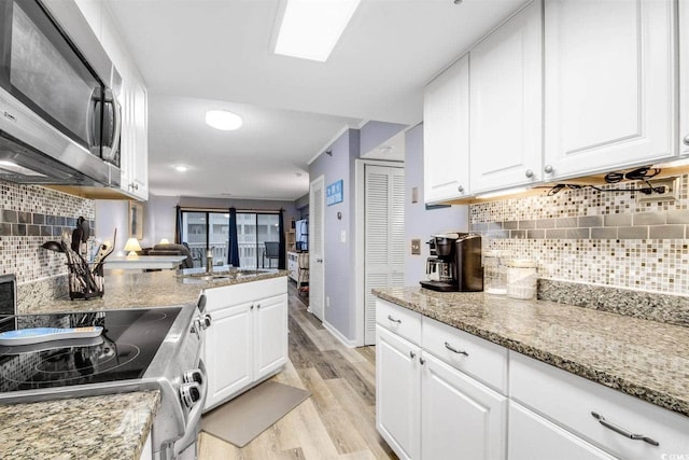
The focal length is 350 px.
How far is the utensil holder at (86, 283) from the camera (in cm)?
165.1
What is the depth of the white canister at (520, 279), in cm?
165.7
